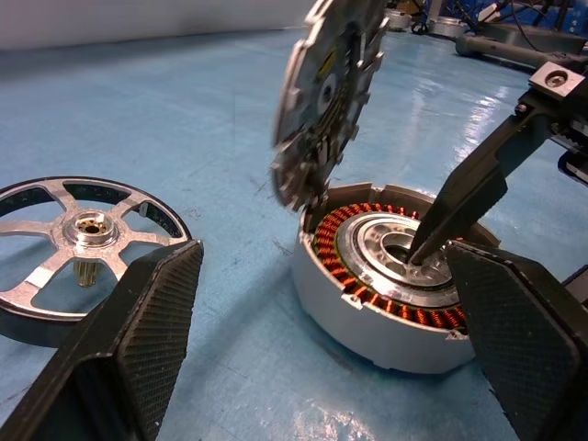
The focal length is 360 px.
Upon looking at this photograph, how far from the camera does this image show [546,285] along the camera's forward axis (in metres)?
0.070

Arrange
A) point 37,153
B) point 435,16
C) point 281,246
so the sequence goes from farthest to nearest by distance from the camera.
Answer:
point 435,16 → point 37,153 → point 281,246

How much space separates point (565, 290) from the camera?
0.224ft

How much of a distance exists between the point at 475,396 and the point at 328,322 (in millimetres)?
61

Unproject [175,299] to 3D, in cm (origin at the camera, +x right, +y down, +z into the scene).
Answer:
(-2.6, 1.7, 8.2)

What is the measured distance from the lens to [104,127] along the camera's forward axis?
30.1 centimetres

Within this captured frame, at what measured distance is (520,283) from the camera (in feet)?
0.239

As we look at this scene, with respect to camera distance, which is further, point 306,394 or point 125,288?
point 306,394

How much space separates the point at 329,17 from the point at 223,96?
1.070 ft

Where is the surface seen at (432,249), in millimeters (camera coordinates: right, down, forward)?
(59, 11, 150)

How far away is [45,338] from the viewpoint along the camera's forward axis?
0.397ft

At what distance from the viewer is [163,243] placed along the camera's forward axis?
0.158 metres

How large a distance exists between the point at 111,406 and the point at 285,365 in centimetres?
8.5

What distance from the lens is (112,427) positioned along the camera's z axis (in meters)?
0.061

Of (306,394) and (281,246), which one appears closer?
(306,394)

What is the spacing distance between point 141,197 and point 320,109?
10.6 cm

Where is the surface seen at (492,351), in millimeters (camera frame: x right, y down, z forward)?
(46, 29, 80)

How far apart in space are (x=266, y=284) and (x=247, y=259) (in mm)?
19

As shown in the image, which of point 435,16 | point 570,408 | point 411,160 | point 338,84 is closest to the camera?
point 570,408

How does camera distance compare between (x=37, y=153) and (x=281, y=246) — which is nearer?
(x=281, y=246)

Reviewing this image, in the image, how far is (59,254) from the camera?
0.439 feet

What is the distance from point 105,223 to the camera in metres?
0.151

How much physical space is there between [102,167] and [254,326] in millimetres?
170
